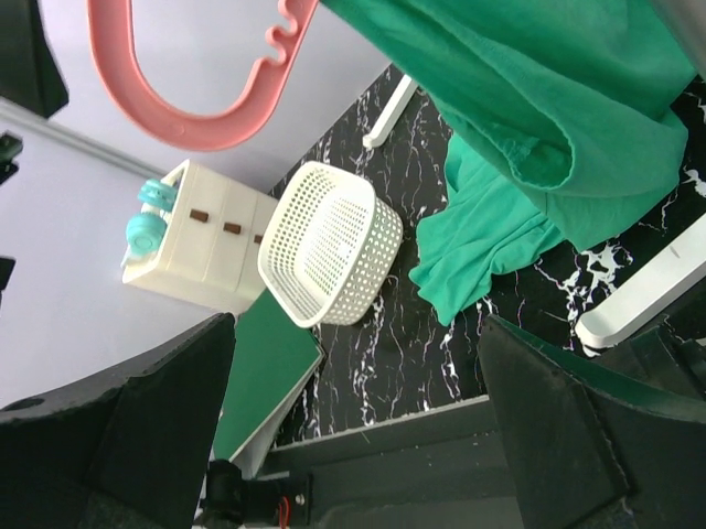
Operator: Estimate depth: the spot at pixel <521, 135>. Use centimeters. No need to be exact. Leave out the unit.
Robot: 32
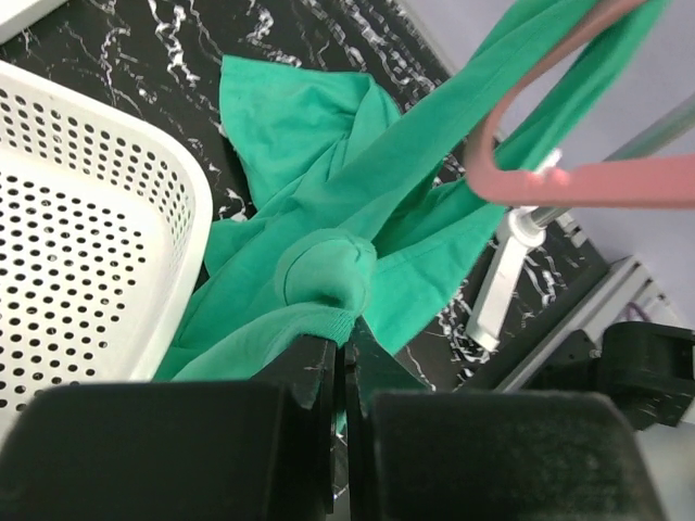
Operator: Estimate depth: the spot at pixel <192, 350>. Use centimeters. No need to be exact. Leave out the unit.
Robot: 33
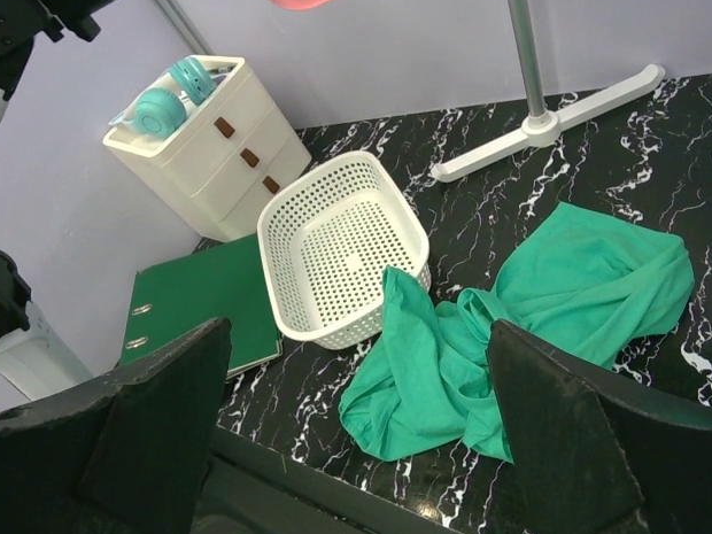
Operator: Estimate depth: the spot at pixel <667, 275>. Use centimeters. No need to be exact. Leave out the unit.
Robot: 46
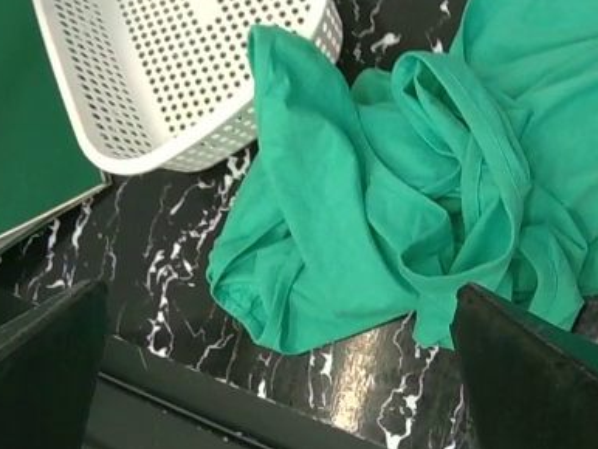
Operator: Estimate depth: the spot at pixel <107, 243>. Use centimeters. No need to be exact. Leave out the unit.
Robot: 56
